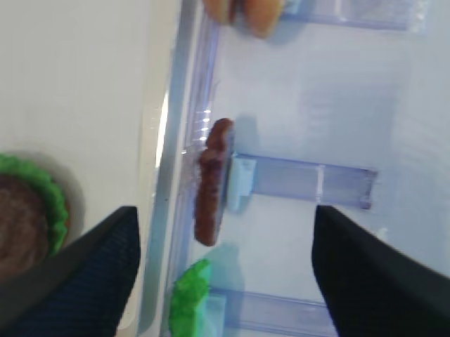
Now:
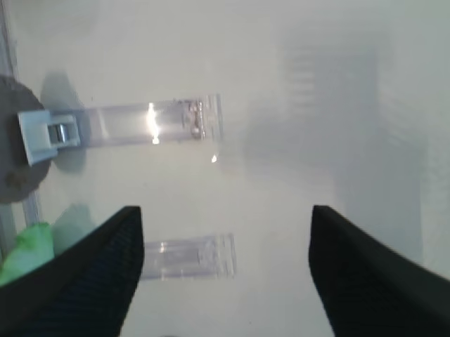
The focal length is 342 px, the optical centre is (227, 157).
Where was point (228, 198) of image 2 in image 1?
hidden
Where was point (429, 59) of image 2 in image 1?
out of view
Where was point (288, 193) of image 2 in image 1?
hidden
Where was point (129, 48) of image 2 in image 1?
[319, 110]
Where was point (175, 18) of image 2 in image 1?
[372, 92]
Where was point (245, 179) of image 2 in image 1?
hidden
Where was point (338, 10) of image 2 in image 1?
out of view
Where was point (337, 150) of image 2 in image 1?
out of view
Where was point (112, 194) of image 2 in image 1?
[266, 241]
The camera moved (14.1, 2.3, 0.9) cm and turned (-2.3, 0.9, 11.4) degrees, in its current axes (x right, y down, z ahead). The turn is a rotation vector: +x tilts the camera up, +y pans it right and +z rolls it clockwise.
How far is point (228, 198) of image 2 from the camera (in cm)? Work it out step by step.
In image 1: hidden, so can't triangulate
Estimated depth ≈ 29.5 cm
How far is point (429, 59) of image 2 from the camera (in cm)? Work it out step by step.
In image 1: out of view, so can't triangulate
Estimated depth ≈ 27.1 cm
